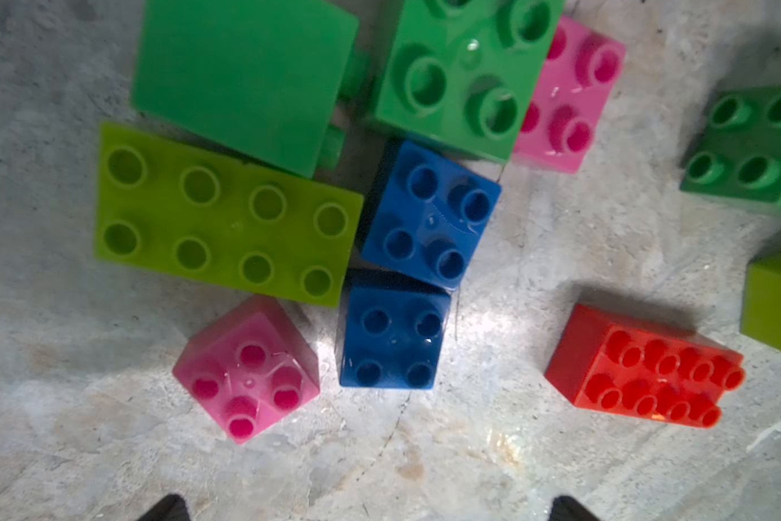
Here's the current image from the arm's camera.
- If the green brick located at x=204, y=216 and the lime oblong brick located at x=778, y=277 swapped places, which one would move leftward in the picture, the lime oblong brick located at x=778, y=277 or the green brick located at x=204, y=216?
= the lime oblong brick
- If a robot misplaced the lime oblong brick located at x=778, y=277 onto the green brick located at x=204, y=216's location, which direction in the image fixes it, left or right?
= right
- First claim: the lime oblong brick located at x=778, y=277 is nearer the camera than the green brick located at x=204, y=216. Second claim: the green brick located at x=204, y=216 is nearer the camera than the lime oblong brick located at x=778, y=277. Which is false, the second claim or the first claim?
= the first claim
